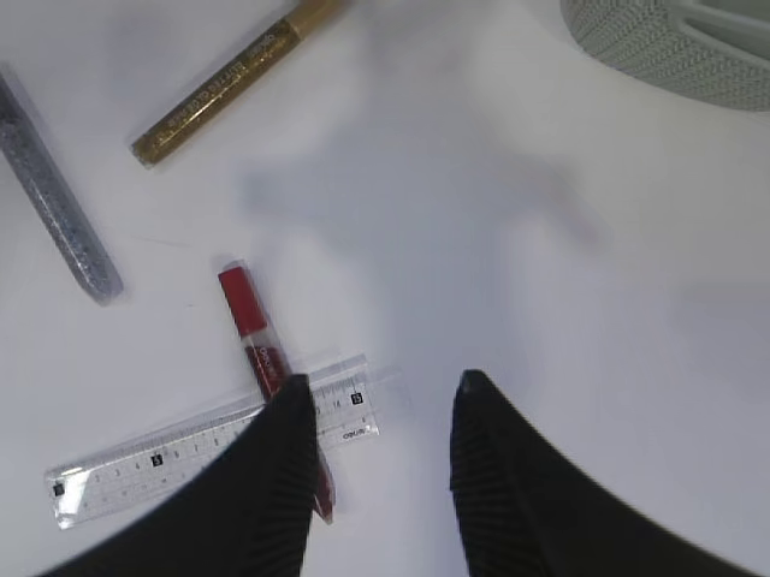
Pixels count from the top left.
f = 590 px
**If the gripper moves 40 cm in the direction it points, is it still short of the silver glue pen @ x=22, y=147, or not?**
no

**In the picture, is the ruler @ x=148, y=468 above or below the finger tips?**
below

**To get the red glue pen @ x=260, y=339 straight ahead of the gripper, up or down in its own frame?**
down

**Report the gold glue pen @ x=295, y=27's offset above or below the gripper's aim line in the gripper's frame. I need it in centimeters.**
6.0 cm up

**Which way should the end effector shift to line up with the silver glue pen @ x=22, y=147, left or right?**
left

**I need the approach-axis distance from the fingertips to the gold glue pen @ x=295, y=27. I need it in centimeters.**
about 21.5 cm

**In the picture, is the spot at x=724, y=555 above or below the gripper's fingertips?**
below

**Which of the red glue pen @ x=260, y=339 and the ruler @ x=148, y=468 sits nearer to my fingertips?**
the red glue pen

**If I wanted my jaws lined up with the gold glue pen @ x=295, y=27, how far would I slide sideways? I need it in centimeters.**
3.8 cm left

